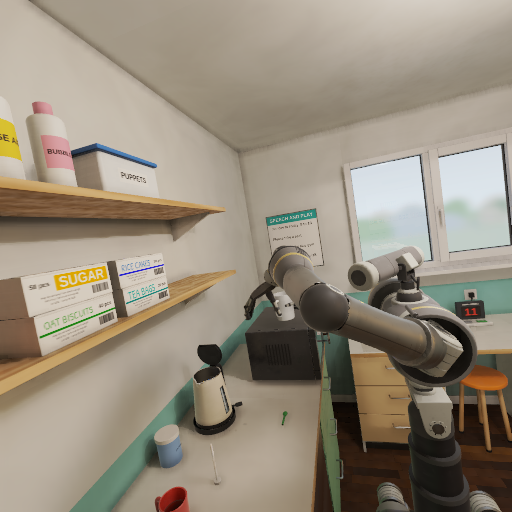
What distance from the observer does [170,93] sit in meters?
1.410

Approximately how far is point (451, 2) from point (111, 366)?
1.866m

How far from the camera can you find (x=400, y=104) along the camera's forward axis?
204.7 centimetres

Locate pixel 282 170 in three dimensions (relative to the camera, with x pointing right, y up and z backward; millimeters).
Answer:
(238, 769, -2483)

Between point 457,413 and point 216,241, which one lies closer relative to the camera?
point 216,241

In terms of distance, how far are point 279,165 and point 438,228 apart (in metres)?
1.384

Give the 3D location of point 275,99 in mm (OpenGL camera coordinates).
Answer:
(117, 939, -1656)

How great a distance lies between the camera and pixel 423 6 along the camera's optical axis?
3.577ft

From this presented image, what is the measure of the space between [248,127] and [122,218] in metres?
1.332

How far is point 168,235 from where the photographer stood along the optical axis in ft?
4.352

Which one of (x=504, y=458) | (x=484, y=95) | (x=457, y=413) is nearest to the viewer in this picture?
(x=504, y=458)

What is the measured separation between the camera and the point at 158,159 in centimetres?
133.2

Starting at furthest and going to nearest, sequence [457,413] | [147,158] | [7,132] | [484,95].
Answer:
[457,413], [484,95], [147,158], [7,132]

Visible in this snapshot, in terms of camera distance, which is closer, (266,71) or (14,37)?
(14,37)

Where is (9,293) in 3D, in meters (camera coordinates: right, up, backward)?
(-0.450, -0.068, -0.503)

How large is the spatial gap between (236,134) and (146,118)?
0.948 meters

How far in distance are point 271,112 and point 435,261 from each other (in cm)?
168.0

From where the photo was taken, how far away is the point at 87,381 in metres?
0.824

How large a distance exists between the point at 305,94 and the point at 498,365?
2485 mm

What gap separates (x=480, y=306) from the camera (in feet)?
6.712

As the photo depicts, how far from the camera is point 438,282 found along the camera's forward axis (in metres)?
2.250

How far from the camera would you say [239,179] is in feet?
8.256

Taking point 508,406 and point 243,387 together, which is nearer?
point 243,387
